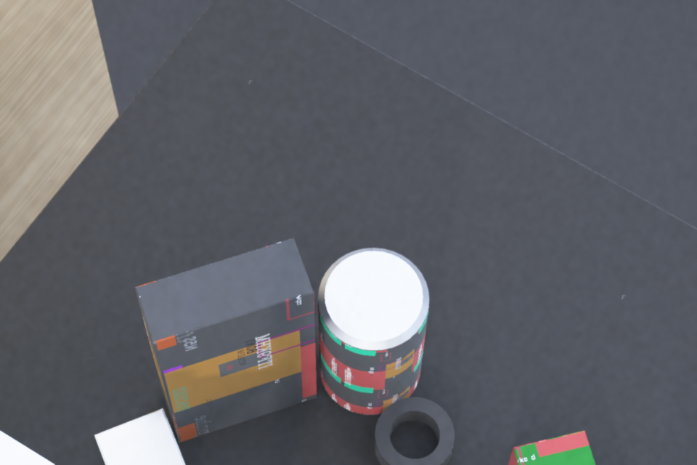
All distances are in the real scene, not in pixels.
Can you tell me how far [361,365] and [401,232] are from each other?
163 mm

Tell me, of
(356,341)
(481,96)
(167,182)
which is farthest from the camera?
(481,96)

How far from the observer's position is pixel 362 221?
1156 mm

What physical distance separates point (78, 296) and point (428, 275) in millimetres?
235

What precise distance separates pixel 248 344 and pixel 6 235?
0.64 m

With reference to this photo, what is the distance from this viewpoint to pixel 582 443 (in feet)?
3.44

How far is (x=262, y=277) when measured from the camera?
3.109 ft

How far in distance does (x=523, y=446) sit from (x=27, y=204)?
2.228 feet

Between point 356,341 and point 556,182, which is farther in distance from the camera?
point 556,182

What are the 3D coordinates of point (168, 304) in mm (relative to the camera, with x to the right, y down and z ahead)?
(-100, 40, 940)

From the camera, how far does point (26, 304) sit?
112.8cm

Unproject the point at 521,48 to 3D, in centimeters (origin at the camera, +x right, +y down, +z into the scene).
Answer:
(21.9, -23.2, 213.5)

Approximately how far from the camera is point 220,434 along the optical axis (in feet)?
3.58

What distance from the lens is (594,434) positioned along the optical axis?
1092 millimetres

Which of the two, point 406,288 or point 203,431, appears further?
point 203,431

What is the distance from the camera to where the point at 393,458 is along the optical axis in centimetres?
106.4

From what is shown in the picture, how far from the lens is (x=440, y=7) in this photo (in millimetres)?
2160

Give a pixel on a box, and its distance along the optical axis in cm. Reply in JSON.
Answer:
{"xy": [232, 338], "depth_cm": 96.4}
